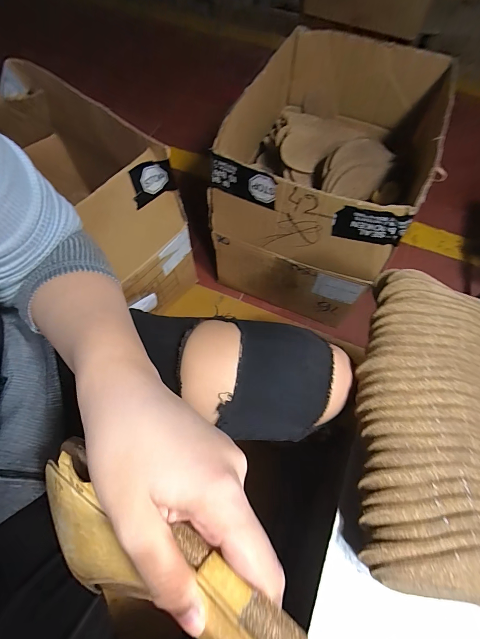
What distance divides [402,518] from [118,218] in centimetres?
59.3

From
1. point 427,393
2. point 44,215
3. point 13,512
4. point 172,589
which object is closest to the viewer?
point 172,589

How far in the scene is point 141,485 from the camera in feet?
0.470

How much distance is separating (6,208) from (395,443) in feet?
1.129

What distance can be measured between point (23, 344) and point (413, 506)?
0.392 metres

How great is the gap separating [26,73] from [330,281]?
0.795 meters

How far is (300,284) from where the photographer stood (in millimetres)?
739

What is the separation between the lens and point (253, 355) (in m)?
0.312

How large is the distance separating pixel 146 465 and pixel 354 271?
57.9cm

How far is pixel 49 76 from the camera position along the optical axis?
0.649m

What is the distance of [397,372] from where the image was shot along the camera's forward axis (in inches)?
11.46

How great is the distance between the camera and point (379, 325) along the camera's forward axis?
1.066 feet

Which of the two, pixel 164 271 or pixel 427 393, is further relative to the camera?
pixel 164 271

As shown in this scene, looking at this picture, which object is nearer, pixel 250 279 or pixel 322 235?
pixel 322 235

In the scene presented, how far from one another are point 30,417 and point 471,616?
426 millimetres

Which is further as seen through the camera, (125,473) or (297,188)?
(297,188)

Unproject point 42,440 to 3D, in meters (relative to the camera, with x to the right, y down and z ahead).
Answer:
(-0.200, 0.123, 0.322)

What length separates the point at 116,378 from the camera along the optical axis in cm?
17.6

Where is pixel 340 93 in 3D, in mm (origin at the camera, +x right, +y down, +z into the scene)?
(271, -607, 852)

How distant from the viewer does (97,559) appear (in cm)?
18.5

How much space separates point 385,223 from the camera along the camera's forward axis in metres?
0.514

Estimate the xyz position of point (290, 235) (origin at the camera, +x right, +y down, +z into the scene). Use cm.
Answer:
(9.8, -16.2, 61.2)

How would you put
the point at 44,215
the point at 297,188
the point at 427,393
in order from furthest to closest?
the point at 297,188
the point at 427,393
the point at 44,215
